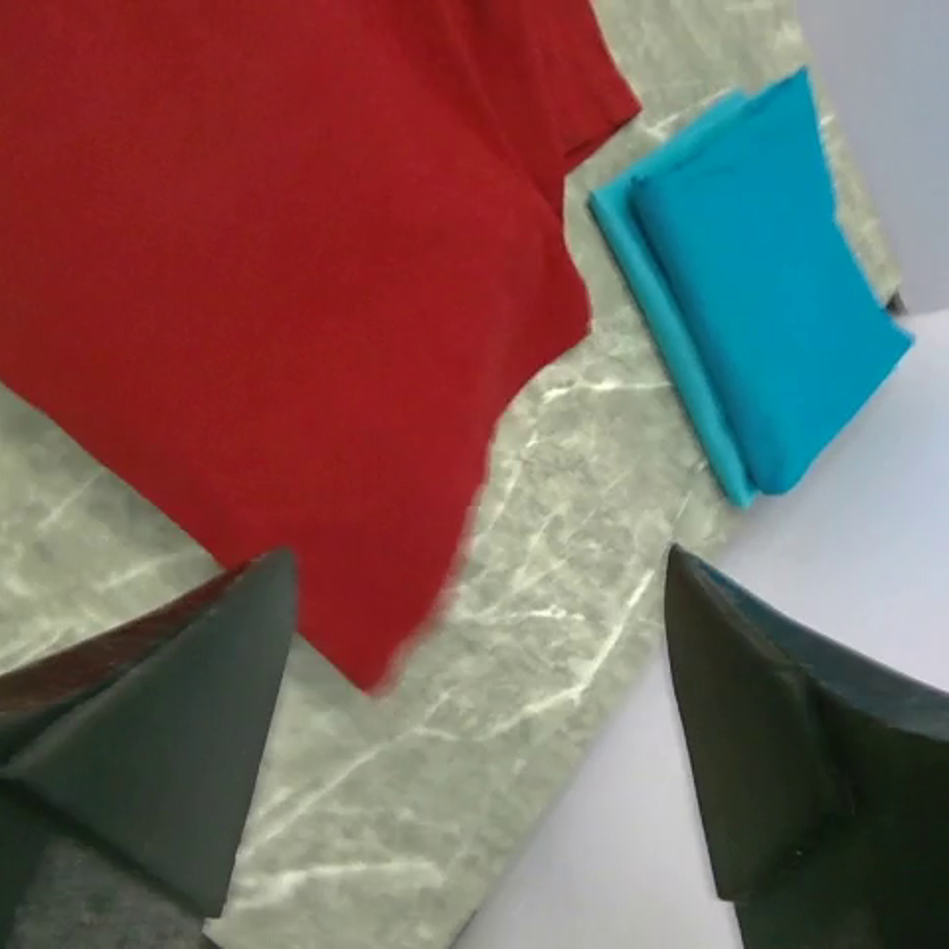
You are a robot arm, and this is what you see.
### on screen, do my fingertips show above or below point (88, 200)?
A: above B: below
B: below

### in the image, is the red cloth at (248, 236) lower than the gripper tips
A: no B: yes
A: no

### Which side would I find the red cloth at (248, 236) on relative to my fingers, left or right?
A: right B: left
B: left

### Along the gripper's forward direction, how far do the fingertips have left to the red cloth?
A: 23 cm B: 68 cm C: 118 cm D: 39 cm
A: 23 cm

